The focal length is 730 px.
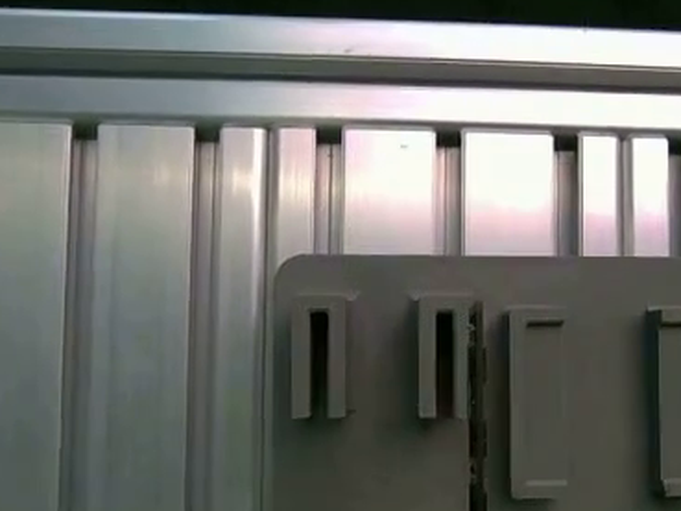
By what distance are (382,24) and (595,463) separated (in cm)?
15.9

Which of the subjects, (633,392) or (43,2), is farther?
(43,2)

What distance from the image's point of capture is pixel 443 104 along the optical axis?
24.4 centimetres

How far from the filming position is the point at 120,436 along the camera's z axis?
23.5 cm

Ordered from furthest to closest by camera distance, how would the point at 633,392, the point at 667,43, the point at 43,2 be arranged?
the point at 43,2
the point at 667,43
the point at 633,392

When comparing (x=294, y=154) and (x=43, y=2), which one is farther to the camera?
(x=43, y=2)

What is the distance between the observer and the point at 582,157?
0.789 ft

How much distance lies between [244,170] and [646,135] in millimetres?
135

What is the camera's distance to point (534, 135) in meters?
0.242

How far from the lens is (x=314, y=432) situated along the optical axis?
0.746 ft

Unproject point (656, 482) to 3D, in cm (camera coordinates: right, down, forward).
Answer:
(9.8, 7.1, 21.3)

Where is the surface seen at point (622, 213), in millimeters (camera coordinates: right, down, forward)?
(95, -14, 238)

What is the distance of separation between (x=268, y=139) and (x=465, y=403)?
0.107 metres

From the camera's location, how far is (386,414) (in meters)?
0.227

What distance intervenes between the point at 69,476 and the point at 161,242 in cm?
7.9

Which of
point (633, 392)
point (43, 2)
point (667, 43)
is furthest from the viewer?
point (43, 2)

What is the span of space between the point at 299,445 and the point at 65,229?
10.1 cm

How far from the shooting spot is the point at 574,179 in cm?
24.2

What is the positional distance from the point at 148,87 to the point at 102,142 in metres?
0.023

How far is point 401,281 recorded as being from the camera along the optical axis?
231 mm

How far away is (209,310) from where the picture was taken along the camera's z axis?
0.239 metres

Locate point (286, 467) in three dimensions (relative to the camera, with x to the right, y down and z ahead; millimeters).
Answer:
(-16, 66, 227)

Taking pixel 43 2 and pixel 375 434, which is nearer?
pixel 375 434
